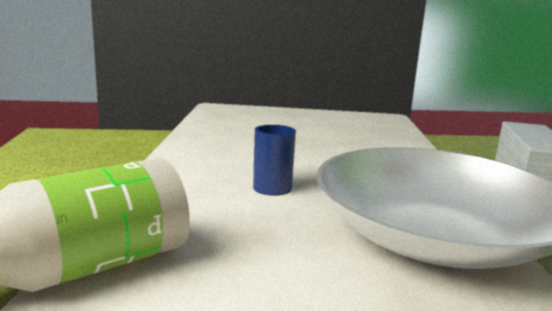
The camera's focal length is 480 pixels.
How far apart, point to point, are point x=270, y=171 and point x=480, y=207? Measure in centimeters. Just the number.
14.7
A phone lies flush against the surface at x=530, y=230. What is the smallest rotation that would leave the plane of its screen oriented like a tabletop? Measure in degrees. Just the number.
35
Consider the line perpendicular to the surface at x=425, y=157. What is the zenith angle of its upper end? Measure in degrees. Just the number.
60
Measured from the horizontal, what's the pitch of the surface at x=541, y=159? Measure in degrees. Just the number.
90
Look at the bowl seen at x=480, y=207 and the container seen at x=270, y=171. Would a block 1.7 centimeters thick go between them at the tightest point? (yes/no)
Yes.
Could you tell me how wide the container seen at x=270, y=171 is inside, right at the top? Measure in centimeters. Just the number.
2.5
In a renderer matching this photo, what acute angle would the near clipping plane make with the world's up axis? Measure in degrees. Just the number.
18
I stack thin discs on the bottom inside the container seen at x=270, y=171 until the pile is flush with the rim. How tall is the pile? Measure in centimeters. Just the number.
3.7
